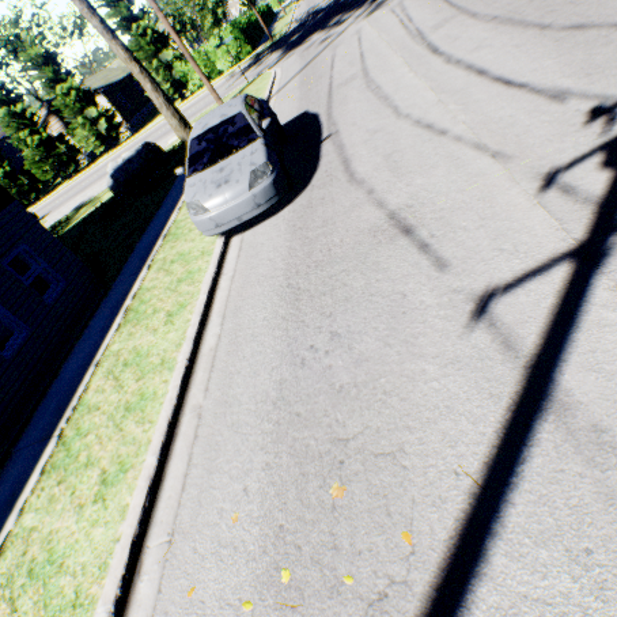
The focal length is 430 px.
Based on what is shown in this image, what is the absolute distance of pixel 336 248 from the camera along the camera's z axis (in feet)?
19.1

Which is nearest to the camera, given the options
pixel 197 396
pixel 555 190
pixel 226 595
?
pixel 226 595

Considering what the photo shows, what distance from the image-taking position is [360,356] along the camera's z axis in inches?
167

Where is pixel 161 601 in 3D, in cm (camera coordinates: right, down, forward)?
(-116, 226, 360)

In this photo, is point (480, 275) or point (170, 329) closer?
point (480, 275)

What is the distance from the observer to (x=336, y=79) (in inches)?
484

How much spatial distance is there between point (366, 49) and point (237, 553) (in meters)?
14.0

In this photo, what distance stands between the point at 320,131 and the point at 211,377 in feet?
22.2

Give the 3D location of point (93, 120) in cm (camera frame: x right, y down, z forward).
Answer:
(-1863, -1632, 3502)

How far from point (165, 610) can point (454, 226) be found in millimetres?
4390

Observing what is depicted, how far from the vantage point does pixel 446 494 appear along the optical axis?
3.02m

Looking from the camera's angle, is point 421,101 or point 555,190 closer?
point 555,190

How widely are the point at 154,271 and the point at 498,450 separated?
7319 millimetres

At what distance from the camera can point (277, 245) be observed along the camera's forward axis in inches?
268

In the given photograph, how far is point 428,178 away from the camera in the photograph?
5779 millimetres

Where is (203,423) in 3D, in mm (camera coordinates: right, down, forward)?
(-1148, 1211, 4796)

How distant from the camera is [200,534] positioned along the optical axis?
12.6 feet

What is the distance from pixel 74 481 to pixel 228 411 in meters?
2.09

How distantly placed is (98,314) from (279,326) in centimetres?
513

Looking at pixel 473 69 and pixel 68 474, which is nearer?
pixel 68 474

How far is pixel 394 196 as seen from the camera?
5.93 metres

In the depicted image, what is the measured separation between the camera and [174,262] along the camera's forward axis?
27.4 feet

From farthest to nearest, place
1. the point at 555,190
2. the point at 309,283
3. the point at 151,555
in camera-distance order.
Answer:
the point at 309,283, the point at 555,190, the point at 151,555
